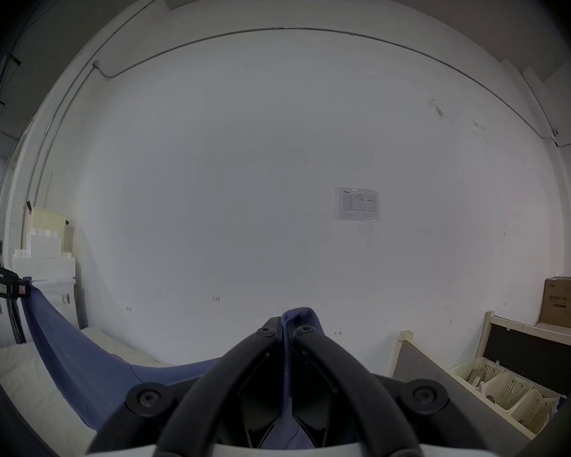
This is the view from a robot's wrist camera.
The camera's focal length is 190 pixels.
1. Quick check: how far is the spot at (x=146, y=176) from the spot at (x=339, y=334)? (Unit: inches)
Best guess: 56.0 in.
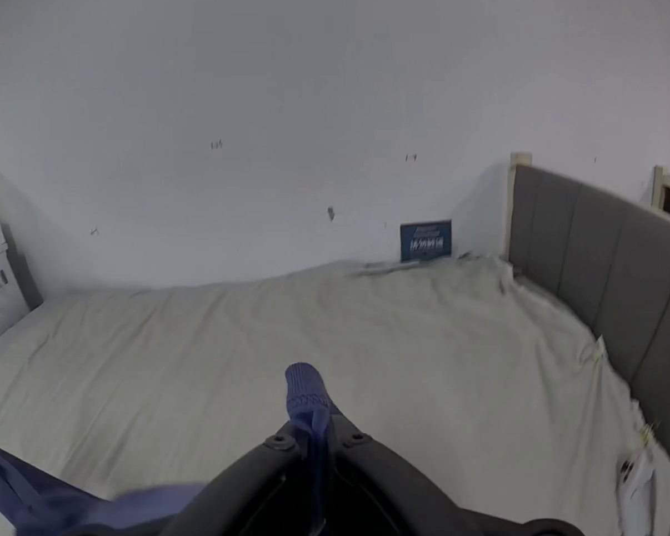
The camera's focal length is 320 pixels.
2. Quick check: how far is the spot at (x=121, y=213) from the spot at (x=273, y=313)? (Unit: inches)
Best guess: 30.3 in.
